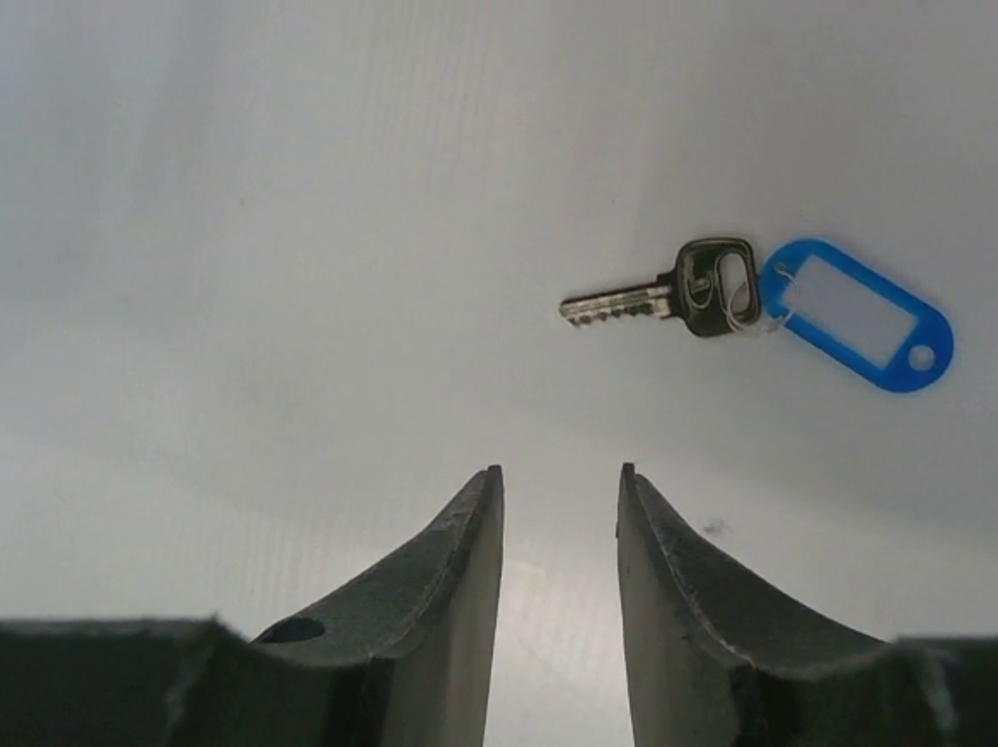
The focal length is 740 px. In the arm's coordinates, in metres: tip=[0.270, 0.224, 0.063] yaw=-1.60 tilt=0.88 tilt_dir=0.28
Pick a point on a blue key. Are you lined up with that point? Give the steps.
Blue key: at (833, 299)
Spot straight below the gripper: (629, 458)
Error right in the picture: about 0.052 m
Error up in the picture: about 0.042 m
Picture right, in the arm's axes = (cos(yaw), sin(yaw)) = (cos(-1.60), sin(-1.60)) = (-0.029, -1.000)
Picture up, in the arm's axes = (-sin(yaw), cos(yaw)) = (1.000, -0.029)
Move = error right * picture right + error up * picture up = 0.052 * (-0.029, -1.000) + 0.042 * (1.000, -0.029) = (0.040, -0.053) m
Goal = tip + move = (0.270, 0.224) + (0.040, -0.053) = (0.310, 0.171) m
Length of the move = sqrt(0.040^2 + (-0.053)^2) = 0.066 m
Lined up (within 0.02 m)? 0.066 >= 0.02, so no
